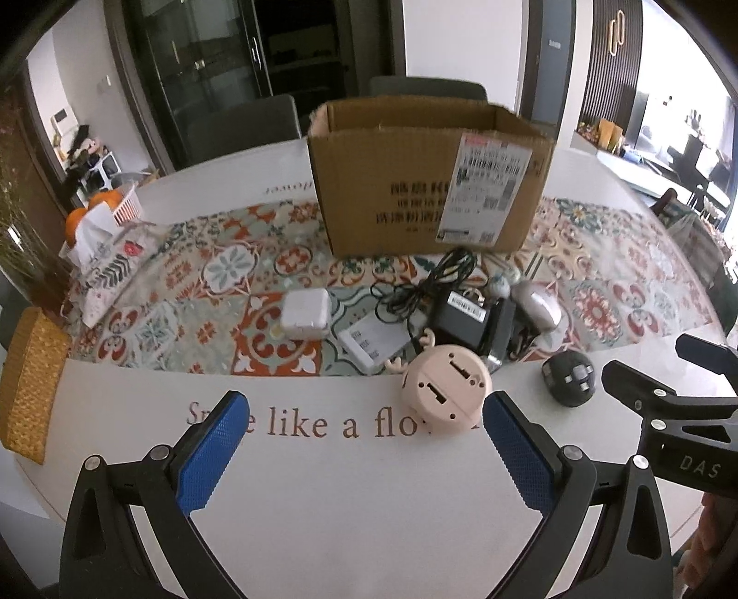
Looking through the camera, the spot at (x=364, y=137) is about 0.20 metres away.
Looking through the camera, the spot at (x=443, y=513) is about 0.18 metres away.
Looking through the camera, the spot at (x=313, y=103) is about 2.43 metres away.
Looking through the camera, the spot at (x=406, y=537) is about 0.17 metres away.
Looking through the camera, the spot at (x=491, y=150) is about 0.20 metres away.
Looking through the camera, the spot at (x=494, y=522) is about 0.16 metres away.
